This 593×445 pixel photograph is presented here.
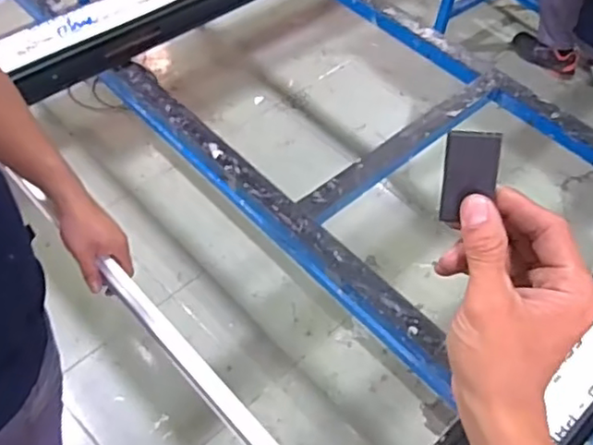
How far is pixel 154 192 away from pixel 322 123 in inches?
28.68

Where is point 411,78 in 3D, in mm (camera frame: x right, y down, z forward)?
(472, -593, 2577)

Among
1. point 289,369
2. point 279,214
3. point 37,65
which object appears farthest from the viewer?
point 289,369

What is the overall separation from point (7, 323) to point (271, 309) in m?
1.186

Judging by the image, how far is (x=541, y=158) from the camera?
238.2 centimetres

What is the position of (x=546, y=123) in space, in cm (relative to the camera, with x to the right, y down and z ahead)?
(50.2, -20.0, 126.2)

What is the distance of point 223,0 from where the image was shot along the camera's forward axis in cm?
141.3

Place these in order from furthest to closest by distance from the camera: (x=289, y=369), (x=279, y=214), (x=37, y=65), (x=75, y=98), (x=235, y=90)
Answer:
(x=235, y=90) → (x=75, y=98) → (x=289, y=369) → (x=37, y=65) → (x=279, y=214)

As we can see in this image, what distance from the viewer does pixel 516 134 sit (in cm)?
241.7

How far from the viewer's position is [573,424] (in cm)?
69.0

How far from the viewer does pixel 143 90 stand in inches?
48.30

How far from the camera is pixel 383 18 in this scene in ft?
4.723

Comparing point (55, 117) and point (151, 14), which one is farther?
point (55, 117)

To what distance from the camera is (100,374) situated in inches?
68.83

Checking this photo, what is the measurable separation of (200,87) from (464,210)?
2.387m

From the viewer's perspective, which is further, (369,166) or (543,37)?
(543,37)

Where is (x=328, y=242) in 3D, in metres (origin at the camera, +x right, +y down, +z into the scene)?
(0.052, 0.032, 1.021)

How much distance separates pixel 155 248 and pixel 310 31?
3.878 feet

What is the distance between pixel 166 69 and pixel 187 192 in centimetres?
72.0

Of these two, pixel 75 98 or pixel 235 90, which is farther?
pixel 235 90

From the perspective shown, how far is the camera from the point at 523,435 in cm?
35.7

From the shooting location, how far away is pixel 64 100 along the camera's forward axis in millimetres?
2317

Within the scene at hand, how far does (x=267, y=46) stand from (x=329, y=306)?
121.0 centimetres
